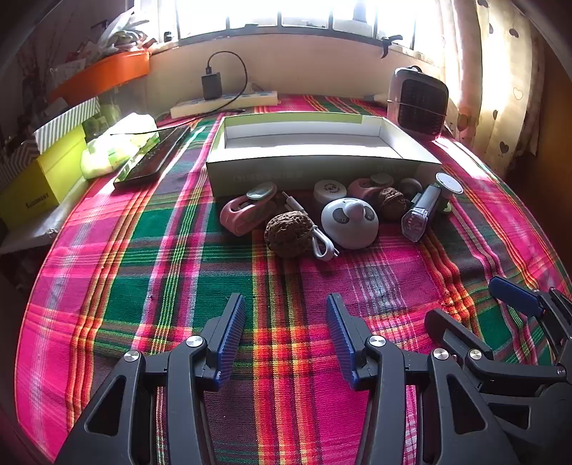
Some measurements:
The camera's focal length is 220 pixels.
The pink clip at <243, 214> is approximately 2.5 cm in width.
The distance of the phone at <143, 168> from the pink clip at <243, 214> is about 18.3 cm.
Of the pink clip at <243, 214> and the phone at <143, 168>, the more remote from the camera is the phone.
Measured end to end, the pink clip at <243, 214> is approximately 4.2 cm.
